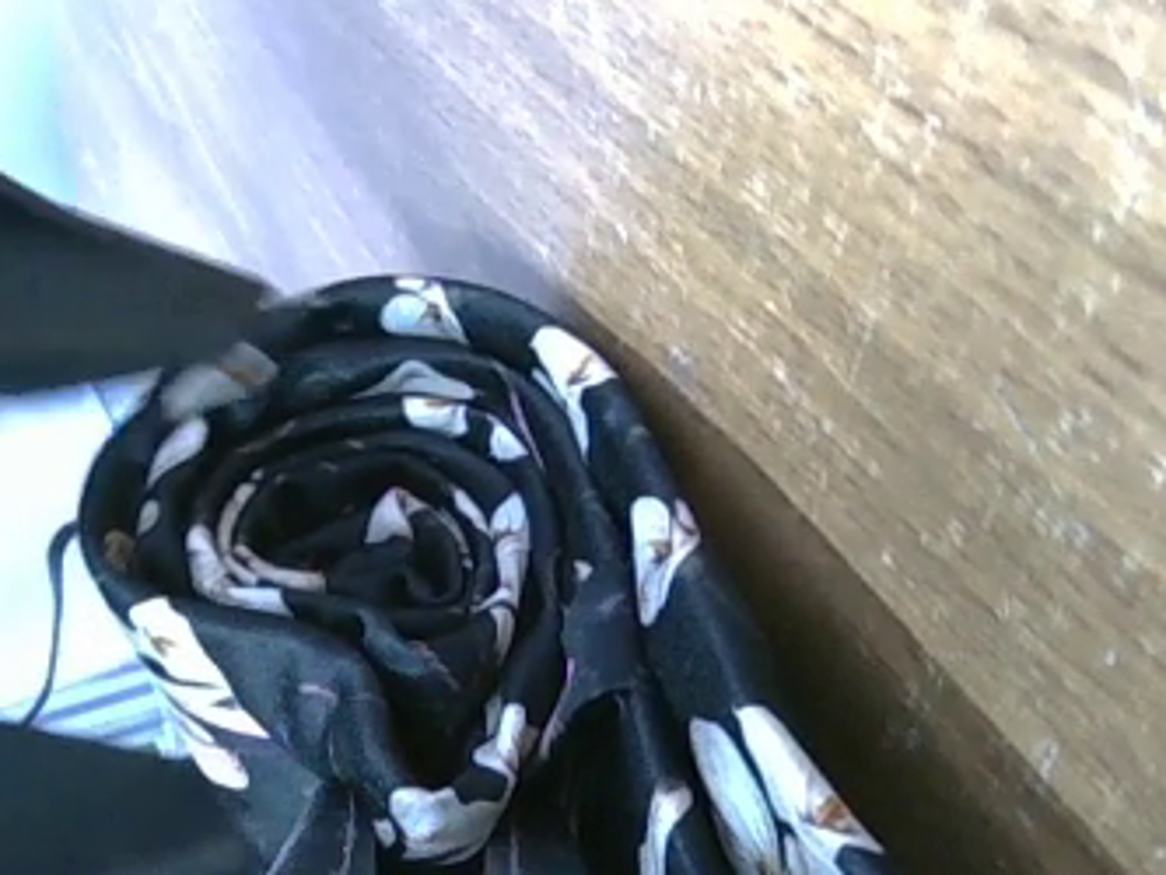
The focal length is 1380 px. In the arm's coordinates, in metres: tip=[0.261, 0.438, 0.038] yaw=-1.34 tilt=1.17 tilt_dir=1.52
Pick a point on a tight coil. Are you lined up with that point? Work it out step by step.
Tight coil: at (397, 519)
Where the gripper would land, going straight down: (450, 797)
Gap right in the picture ≈ -0.012 m
Gap up in the picture ≈ 0.028 m
Picture right, in the arm's axes = (cos(yaw), sin(yaw)) = (cos(-1.34), sin(-1.34)) = (0.229, -0.973)
Picture up, in the arm's axes = (-sin(yaw), cos(yaw)) = (0.973, 0.229)
Move = gap right * picture right + gap up * picture up = -0.012 * (0.229, -0.973) + 0.028 * (0.973, 0.229) = (0.024, 0.018) m
Target = tip + move = (0.261, 0.438) + (0.024, 0.018) = (0.285, 0.456) m
Length of the move = sqrt(0.024^2 + 0.018^2) = 0.030 m
Lined up (within 0.02 m)? 0.030 >= 0.02, so no
